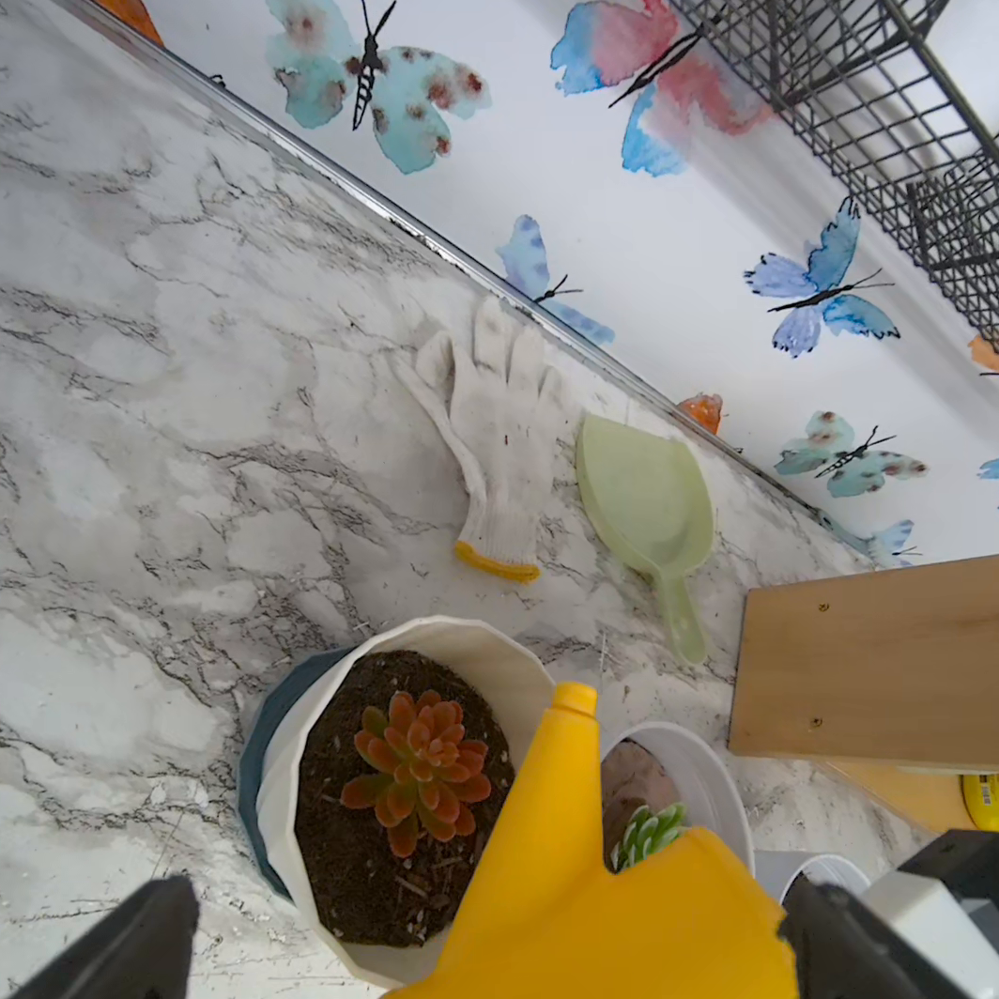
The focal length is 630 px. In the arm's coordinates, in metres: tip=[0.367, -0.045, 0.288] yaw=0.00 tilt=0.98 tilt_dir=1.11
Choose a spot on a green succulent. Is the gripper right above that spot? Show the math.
Green succulent: at (648, 831)
Going straight down, the gripper lands at: (183, 845)
Error right in the image ≈ 0.202 m
Error up in the image ≈ 0.006 m
Image right, in the arm's axes = (cos(yaw), sin(yaw)) = (cos(0.00), sin(0.00)) = (1.000, 0.000)
Image up, in the arm's axes = (-sin(yaw), cos(yaw)) = (0.000, 1.000)
Move = error right * image right + error up * image up = 0.202 * (1.000, 0.000) + 0.006 * (0.000, 1.000) = (0.202, 0.006) m
Goal = tip + move = (0.367, -0.045) + (0.202, 0.006) = (0.569, -0.039) m
Length of the move = sqrt(0.202^2 + 0.006^2) = 0.202 m
Lined up (within 0.02 m)? 0.202 >= 0.02, so no
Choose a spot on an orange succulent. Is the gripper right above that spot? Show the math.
Orange succulent: at (418, 769)
Going straight down, the gripper lands at: (183, 845)
Error right in the image ≈ 0.068 m
Error up in the image ≈ 0.030 m
Image right, in the arm's axes = (cos(yaw), sin(yaw)) = (cos(0.00), sin(0.00)) = (1.000, 0.000)
Image up, in the arm's axes = (-sin(yaw), cos(yaw)) = (0.000, 1.000)
Move = error right * image right + error up * image up = 0.068 * (1.000, 0.000) + 0.030 * (0.000, 1.000) = (0.068, 0.030) m
Goal = tip + move = (0.367, -0.045) + (0.068, 0.030) = (0.435, -0.015) m
Length of the move = sqrt(0.068^2 + 0.030^2) = 0.074 m
Lined up (within 0.02 m)? 0.074 >= 0.02, so no
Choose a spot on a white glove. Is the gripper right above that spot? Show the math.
White glove: at (498, 440)
Going straight down, the gripper lands at: (183, 845)
Error right in the image ≈ 0.170 m
Error up in the image ≈ 0.256 m
Image right, in the arm's axes = (cos(yaw), sin(yaw)) = (cos(0.00), sin(0.00)) = (1.000, 0.000)
Image up, in the arm's axes = (-sin(yaw), cos(yaw)) = (0.000, 1.000)
Move = error right * image right + error up * image up = 0.170 * (1.000, 0.000) + 0.256 * (0.000, 1.000) = (0.170, 0.256) m
Goal = tip + move = (0.367, -0.045) + (0.170, 0.256) = (0.537, 0.211) m
Length of the move = sqrt(0.170^2 + 0.256^2) = 0.307 m
Lined up (within 0.02 m)? 0.307 >= 0.02, so no
